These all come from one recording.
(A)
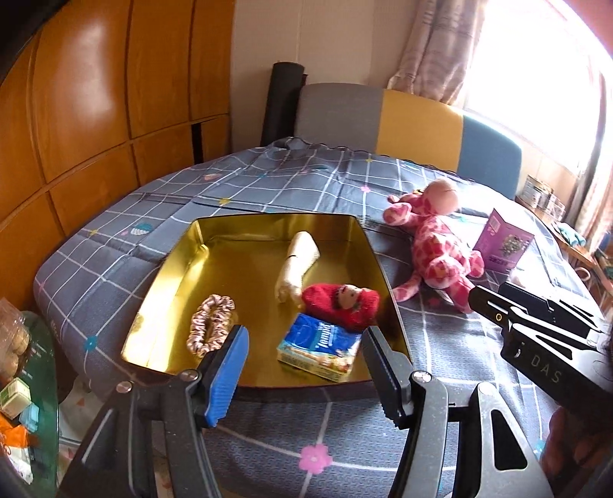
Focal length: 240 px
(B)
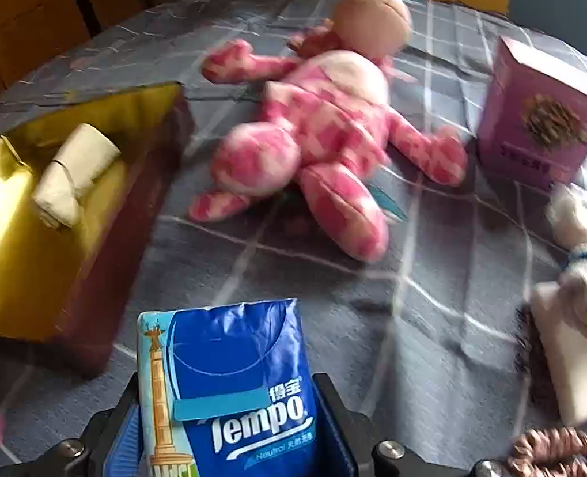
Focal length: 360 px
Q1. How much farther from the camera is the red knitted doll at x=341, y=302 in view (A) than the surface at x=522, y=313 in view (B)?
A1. 5.7 cm

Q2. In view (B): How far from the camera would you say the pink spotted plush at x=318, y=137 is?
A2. 22.1 cm

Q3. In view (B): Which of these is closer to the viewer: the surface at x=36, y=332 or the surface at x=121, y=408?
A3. The surface at x=121, y=408

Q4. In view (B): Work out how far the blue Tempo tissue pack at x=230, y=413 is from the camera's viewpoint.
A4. 8.6 cm

